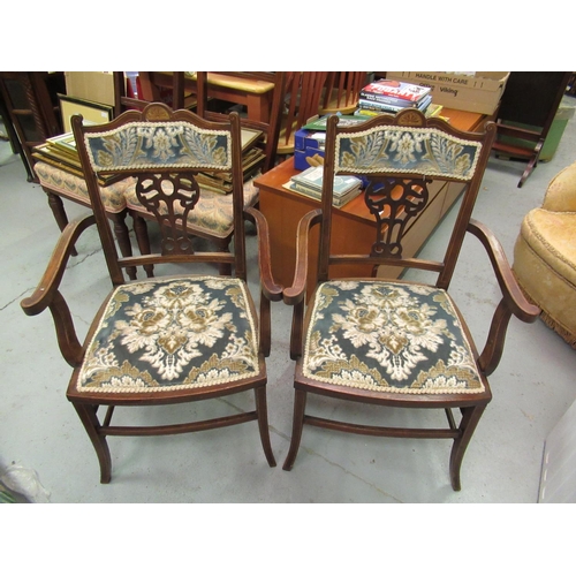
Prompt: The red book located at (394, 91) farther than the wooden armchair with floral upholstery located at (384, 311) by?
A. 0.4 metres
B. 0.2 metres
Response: A.

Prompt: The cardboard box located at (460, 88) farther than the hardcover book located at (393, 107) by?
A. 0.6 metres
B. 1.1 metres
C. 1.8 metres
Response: A.

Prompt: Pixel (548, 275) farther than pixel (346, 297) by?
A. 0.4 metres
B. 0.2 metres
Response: A.

